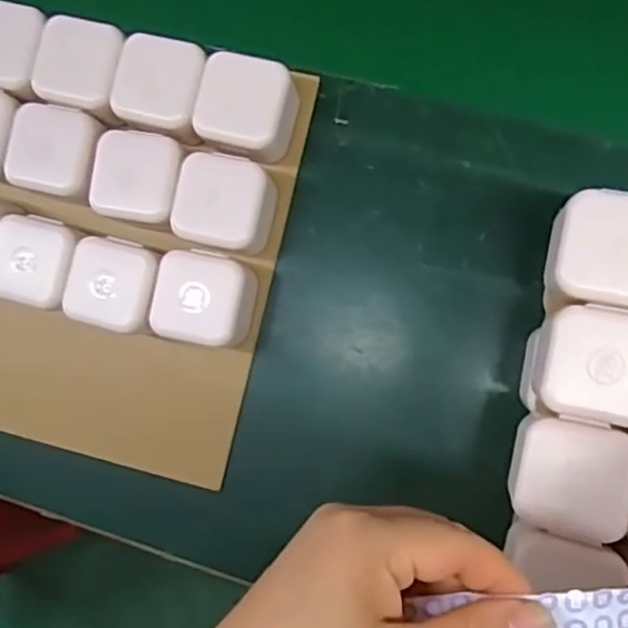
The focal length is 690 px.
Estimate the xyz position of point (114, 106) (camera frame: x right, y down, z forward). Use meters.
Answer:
(-0.123, -0.128, 0.425)

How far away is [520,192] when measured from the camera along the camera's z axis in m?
0.434

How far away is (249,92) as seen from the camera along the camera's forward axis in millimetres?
407

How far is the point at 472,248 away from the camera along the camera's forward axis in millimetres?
438

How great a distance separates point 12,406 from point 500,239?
0.414 meters

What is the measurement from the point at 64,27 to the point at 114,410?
1.139 feet

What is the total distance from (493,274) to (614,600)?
23.4 cm

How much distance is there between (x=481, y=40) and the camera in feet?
1.646

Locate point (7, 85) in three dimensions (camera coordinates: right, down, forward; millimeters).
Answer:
(-194, -145, 437)

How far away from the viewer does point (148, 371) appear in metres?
0.665

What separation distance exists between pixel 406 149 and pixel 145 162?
16.4 centimetres

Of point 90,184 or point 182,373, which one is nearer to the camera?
point 90,184

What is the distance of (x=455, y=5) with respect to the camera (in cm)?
50.3

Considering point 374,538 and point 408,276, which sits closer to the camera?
point 374,538

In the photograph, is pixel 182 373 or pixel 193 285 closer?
pixel 193 285

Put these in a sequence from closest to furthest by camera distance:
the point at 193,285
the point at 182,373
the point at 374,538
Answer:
1. the point at 374,538
2. the point at 193,285
3. the point at 182,373

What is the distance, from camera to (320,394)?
17.91 inches

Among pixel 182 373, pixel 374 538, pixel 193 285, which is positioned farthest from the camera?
pixel 182 373

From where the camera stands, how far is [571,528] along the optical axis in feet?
1.112

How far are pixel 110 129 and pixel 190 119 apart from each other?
56 mm

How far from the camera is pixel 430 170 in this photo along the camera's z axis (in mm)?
438

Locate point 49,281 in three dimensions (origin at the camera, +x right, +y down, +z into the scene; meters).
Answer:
(-0.163, -0.020, 0.424)

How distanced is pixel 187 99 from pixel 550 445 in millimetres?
288
